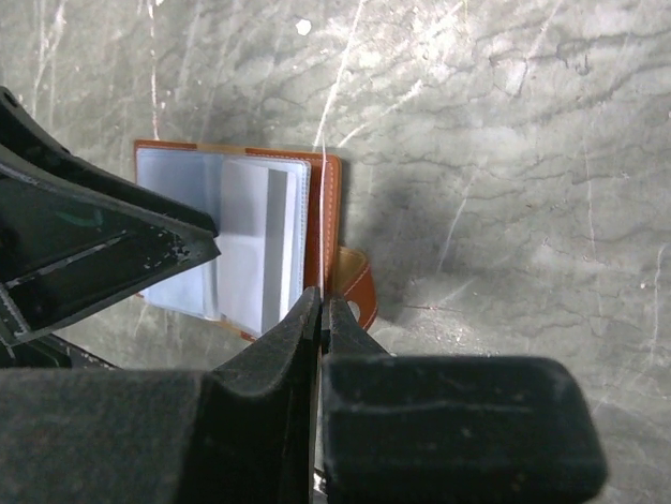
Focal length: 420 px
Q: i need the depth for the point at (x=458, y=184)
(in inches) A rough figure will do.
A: 6in
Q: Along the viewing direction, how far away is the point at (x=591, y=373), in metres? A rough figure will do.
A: 0.15m
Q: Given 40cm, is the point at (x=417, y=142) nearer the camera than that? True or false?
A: True
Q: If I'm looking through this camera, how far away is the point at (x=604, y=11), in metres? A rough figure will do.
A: 0.13m
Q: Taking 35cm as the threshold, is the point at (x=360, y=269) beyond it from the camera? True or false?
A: False
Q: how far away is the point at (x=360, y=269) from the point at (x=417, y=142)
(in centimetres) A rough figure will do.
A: 6cm
